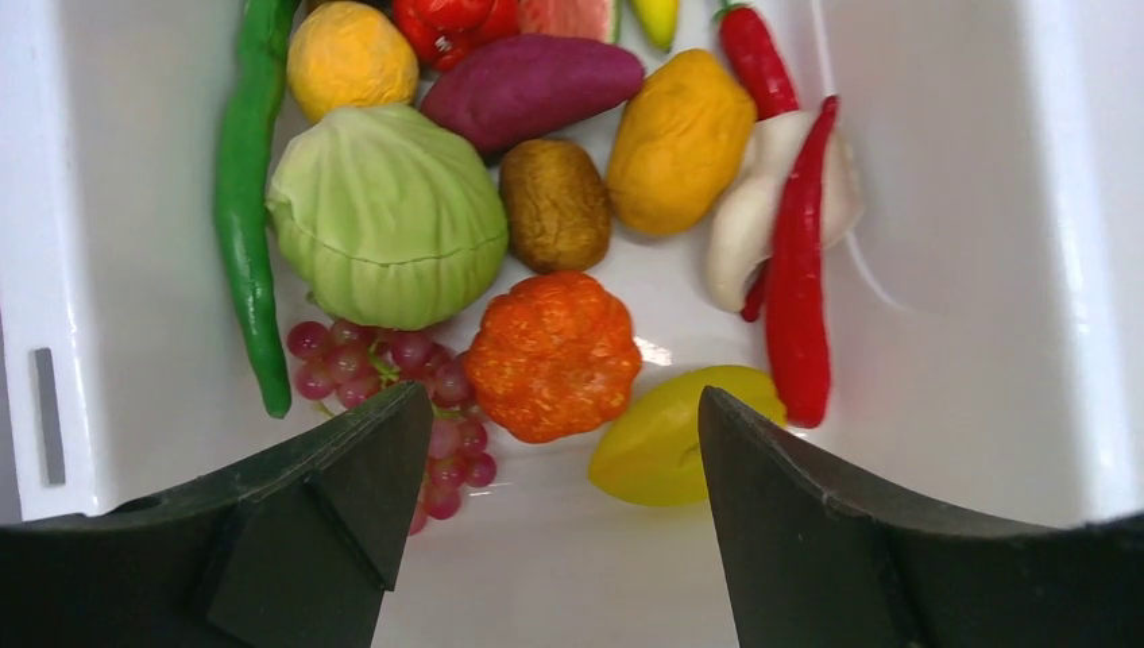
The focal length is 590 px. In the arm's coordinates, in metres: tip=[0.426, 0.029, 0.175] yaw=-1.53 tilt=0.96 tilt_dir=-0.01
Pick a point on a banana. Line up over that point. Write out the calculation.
Banana: pixel (661, 26)
Spot straight below the gripper: (557, 385)
Offset right in the image: about 0.052 m
Offset up in the image: about 0.180 m
Image right, in the arm's axes = (cos(yaw), sin(yaw)) = (cos(-1.53), sin(-1.53)) = (0.041, -0.999)
Image up, in the arm's axes = (-sin(yaw), cos(yaw)) = (0.999, 0.041)
Move = offset right * image right + offset up * image up = 0.052 * (0.041, -0.999) + 0.180 * (0.999, 0.041) = (0.182, -0.045) m
New position = tip + move = (0.426, 0.029) + (0.182, -0.045) = (0.608, -0.016) m
Length of the move = sqrt(0.182^2 + (-0.045)^2) = 0.187 m
Lined up before the move (within 0.02 m)? 0.187 >= 0.02, so no
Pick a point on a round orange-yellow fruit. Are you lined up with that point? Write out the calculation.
Round orange-yellow fruit: pixel (351, 61)
Spot straight below the gripper: (557, 385)
Offset right in the image: about -0.090 m
Offset up in the image: about 0.139 m
Image right, in the arm's axes = (cos(yaw), sin(yaw)) = (cos(-1.53), sin(-1.53)) = (0.041, -0.999)
Image up, in the arm's axes = (-sin(yaw), cos(yaw)) = (0.999, 0.041)
Move = offset right * image right + offset up * image up = -0.090 * (0.041, -0.999) + 0.139 * (0.999, 0.041) = (0.135, 0.096) m
New position = tip + move = (0.426, 0.029) + (0.135, 0.096) = (0.561, 0.125) m
Length of the move = sqrt(0.135^2 + 0.096^2) = 0.166 m
Lined up (within 0.02 m)? 0.166 >= 0.02, so no
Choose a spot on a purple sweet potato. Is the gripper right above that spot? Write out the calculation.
Purple sweet potato: pixel (537, 81)
Spot straight below the gripper: (557, 385)
Offset right in the image: about -0.010 m
Offset up in the image: about 0.135 m
Image right, in the arm's axes = (cos(yaw), sin(yaw)) = (cos(-1.53), sin(-1.53)) = (0.041, -0.999)
Image up, in the arm's axes = (-sin(yaw), cos(yaw)) = (0.999, 0.041)
Move = offset right * image right + offset up * image up = -0.010 * (0.041, -0.999) + 0.135 * (0.999, 0.041) = (0.134, 0.016) m
New position = tip + move = (0.426, 0.029) + (0.134, 0.016) = (0.560, 0.045) m
Length of the move = sqrt(0.134^2 + 0.016^2) = 0.135 m
Lined up (within 0.02 m)? 0.135 >= 0.02, so no
